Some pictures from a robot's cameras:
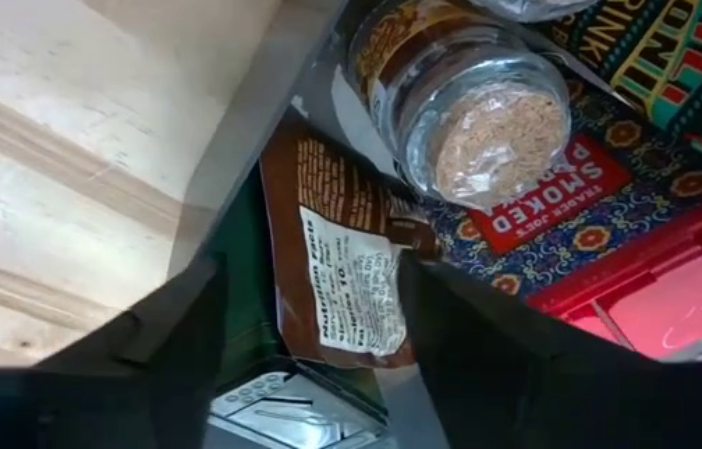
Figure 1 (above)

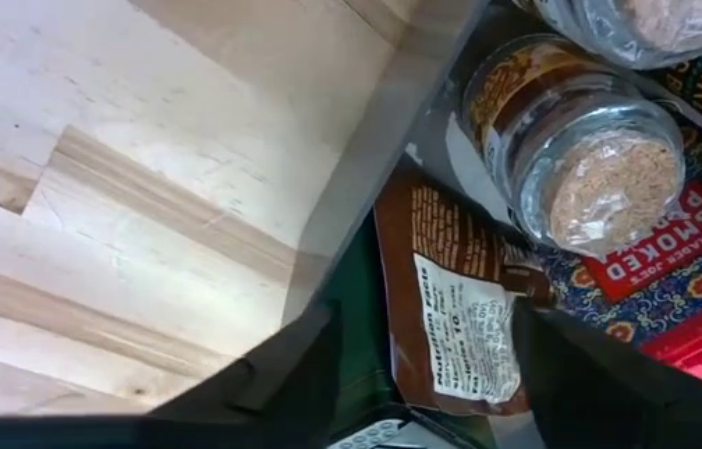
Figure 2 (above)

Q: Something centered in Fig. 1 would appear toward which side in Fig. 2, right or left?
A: right
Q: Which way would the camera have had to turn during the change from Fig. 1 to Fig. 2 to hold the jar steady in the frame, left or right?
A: right
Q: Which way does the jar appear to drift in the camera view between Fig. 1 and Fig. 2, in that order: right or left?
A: right
